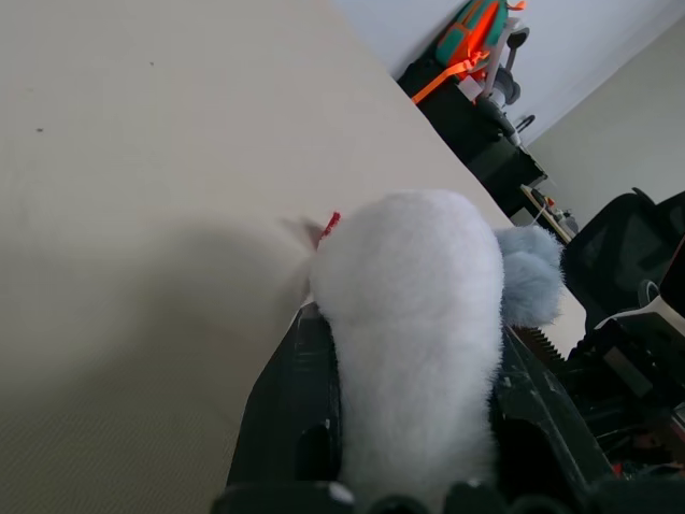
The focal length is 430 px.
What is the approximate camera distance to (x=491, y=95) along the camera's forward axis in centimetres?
110.2

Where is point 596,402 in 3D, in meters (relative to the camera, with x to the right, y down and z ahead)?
(0.091, 0.053, 0.150)

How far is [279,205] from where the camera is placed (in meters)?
0.193

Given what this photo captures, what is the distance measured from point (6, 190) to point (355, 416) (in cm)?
10.4

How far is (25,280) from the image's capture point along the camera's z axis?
9.5 cm

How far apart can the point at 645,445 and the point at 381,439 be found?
0.463ft

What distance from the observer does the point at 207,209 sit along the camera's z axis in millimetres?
155

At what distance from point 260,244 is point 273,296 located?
0.083 feet

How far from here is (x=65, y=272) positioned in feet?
0.335

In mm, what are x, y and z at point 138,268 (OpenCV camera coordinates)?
(-57, 3, 117)

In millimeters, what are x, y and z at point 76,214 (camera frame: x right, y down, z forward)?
(-73, -12, 115)

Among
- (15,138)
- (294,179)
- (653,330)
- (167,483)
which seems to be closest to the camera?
(167,483)

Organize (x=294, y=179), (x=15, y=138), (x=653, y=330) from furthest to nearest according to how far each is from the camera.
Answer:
(x=294, y=179)
(x=653, y=330)
(x=15, y=138)

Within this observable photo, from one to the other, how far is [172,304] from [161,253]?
1.8 centimetres

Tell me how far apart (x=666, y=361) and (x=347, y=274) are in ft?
0.433

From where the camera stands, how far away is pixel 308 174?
0.235 meters

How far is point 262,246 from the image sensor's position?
165 mm

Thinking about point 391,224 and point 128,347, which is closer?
point 391,224

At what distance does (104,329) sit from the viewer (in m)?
0.100

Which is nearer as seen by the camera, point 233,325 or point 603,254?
point 233,325

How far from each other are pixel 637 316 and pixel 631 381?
0.103 ft

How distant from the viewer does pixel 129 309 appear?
0.108m
